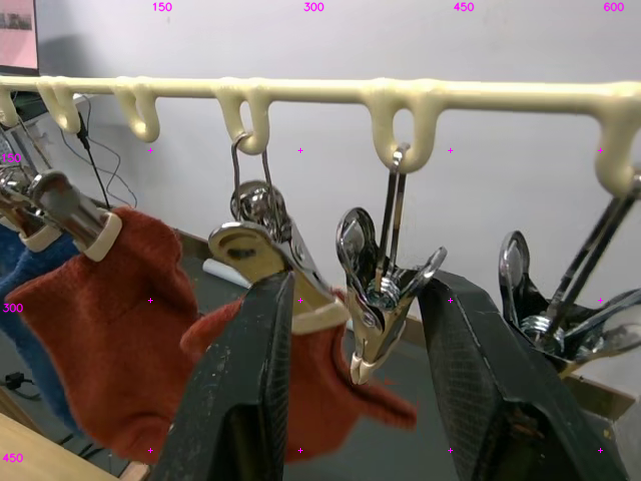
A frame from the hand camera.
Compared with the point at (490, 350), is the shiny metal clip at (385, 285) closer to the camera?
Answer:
no
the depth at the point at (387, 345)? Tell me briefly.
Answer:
11.7 cm or so.
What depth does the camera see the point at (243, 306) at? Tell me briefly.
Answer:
It's roughly 8.0 cm from the lens.
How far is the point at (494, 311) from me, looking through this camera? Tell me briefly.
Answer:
Around 7.6 cm.
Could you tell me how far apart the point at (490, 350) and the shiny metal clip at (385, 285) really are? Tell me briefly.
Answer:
Approximately 3.7 cm.
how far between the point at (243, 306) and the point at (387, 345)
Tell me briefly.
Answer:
I'd say 5.4 cm.
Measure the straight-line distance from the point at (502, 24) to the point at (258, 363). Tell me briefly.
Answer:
Roughly 75.6 cm in a straight line.
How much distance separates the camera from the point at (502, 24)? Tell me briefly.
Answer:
64.2 cm or so.
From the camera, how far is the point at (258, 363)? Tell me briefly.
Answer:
Estimated at 6.6 cm.
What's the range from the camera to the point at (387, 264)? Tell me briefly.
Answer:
Approximately 10.3 cm.
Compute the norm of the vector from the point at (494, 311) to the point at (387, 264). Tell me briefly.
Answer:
My estimate is 3.3 cm.
